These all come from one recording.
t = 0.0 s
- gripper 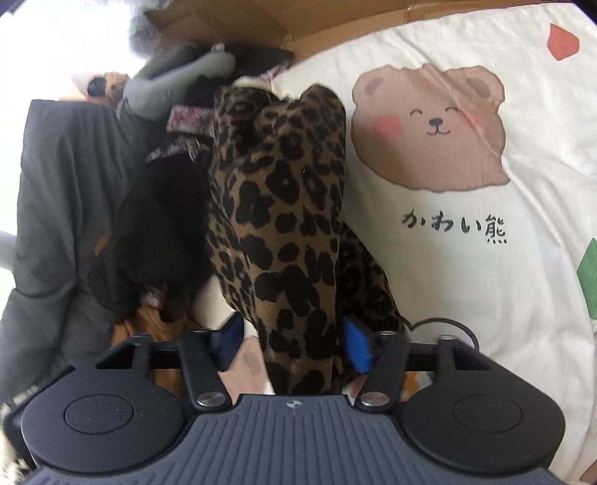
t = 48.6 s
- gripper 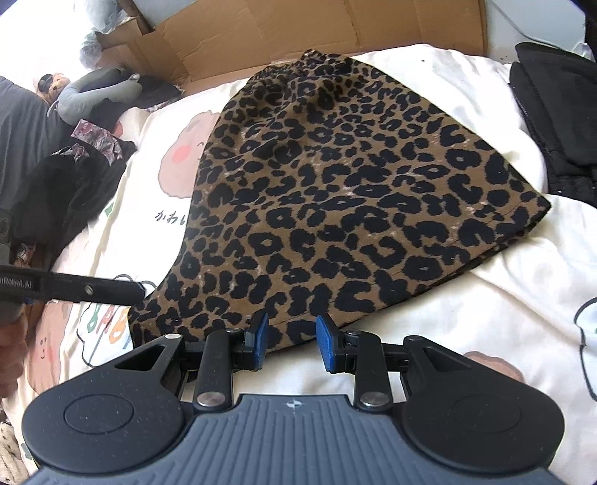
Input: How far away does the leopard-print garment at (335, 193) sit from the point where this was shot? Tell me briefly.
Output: 0.228 m, roughly.
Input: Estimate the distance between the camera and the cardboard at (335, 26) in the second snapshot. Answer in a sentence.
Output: It's about 0.369 m away.
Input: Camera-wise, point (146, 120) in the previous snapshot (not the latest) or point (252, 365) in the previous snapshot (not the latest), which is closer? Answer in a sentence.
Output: The nearer one is point (252, 365) in the previous snapshot (not the latest).
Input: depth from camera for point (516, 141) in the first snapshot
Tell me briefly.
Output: Depth: 0.180 m.
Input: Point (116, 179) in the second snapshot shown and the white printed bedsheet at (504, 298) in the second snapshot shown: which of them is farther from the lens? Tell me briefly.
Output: point (116, 179) in the second snapshot shown
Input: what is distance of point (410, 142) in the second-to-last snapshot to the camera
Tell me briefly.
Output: 0.259 m.
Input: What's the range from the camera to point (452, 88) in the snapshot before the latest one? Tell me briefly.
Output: 0.231 m from the camera.
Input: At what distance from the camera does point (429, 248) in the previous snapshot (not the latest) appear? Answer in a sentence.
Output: That's 0.227 m.
